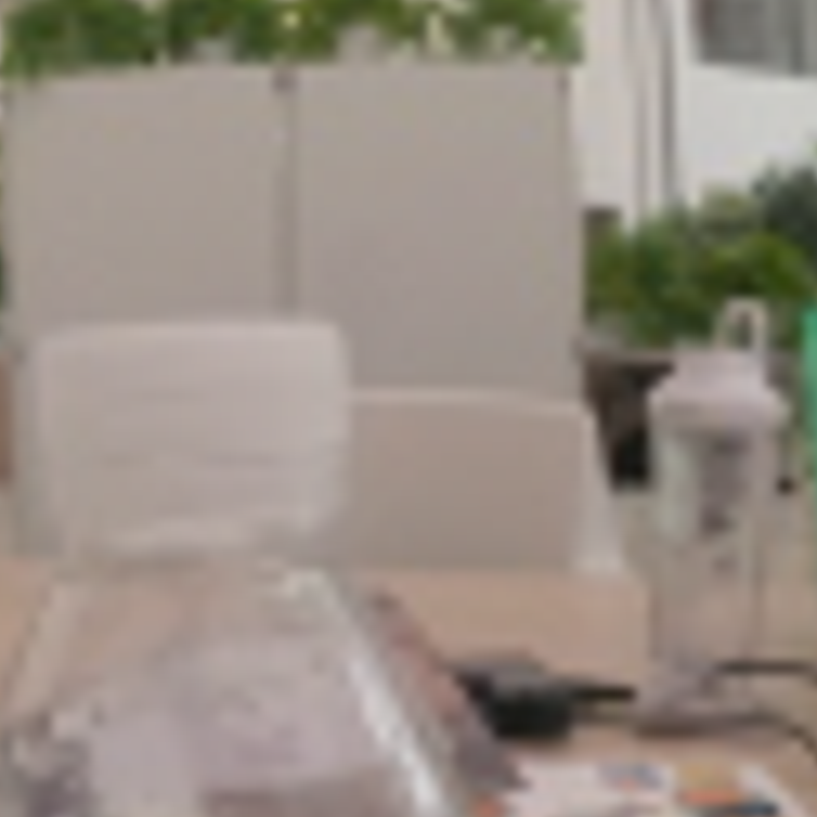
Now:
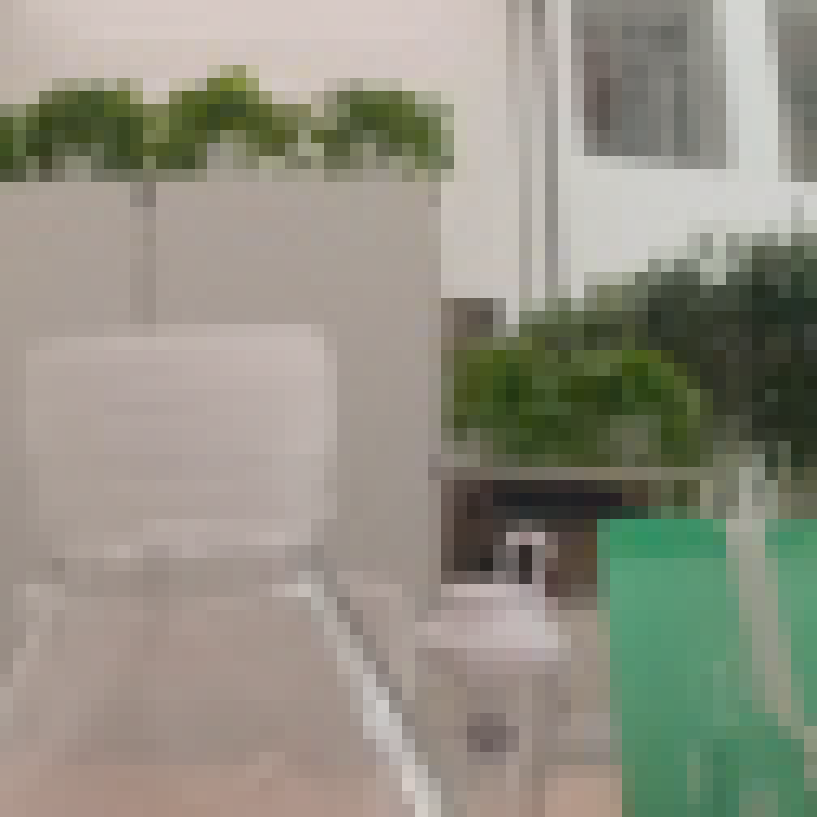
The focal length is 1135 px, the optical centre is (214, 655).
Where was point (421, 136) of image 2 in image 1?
[551, 30]
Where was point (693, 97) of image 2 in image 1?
[803, 8]
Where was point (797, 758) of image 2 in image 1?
out of view
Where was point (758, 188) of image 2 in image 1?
out of view
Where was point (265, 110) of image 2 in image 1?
out of view
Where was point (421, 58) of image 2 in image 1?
out of view
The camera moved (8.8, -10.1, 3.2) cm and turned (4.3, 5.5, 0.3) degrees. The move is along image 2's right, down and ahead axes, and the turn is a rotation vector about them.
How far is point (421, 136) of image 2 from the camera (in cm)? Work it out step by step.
In image 1: (551, 30)
Lens distortion: too large to triangulate
Depth by eye ~ 284.8 cm
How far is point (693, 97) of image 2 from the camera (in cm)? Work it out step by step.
In image 1: (803, 8)
Lens distortion: too large to triangulate
Depth by eye ~ 605.3 cm
